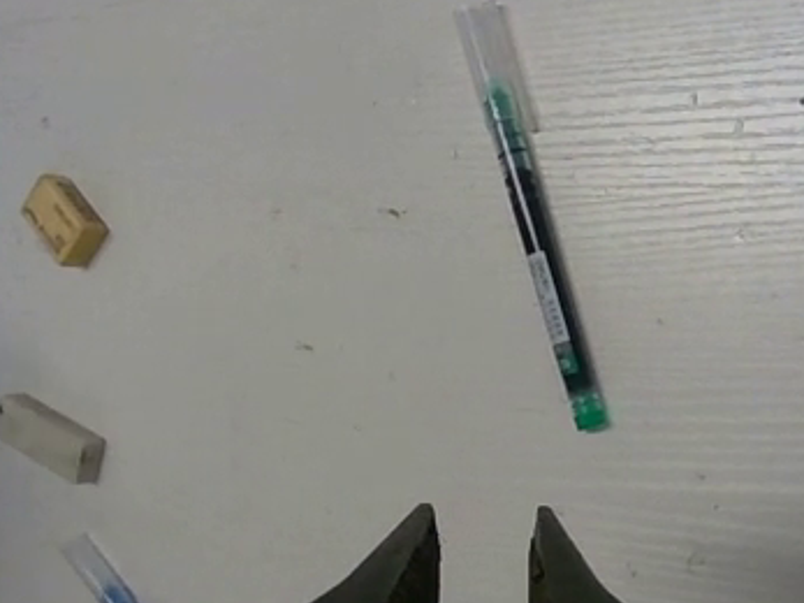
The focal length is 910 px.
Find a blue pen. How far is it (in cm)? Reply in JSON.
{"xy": [86, 560], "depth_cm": 40.3}
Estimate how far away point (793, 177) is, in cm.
26.2
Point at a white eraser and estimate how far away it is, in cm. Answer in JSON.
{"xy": [28, 423], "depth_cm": 39.3}
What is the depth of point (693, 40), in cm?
26.9
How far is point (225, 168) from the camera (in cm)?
34.5
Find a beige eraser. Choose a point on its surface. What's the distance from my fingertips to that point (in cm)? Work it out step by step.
Where the fingertips would meet: at (483, 525), depth ~ 14.9 cm
Beige eraser: at (54, 207), depth ~ 36.9 cm
Ahead = object depth - fingertip depth = 36.9 - 14.9 = 22.0 cm
Right of the fingertips ~ -18.5 cm
Down from the fingertips ~ -10.5 cm
Total distance = sqrt(ahead**2 + right**2 + down**2) = sqrt(22.0**2 + (-18.5)**2 + (-10.5)**2) = 30.6 cm
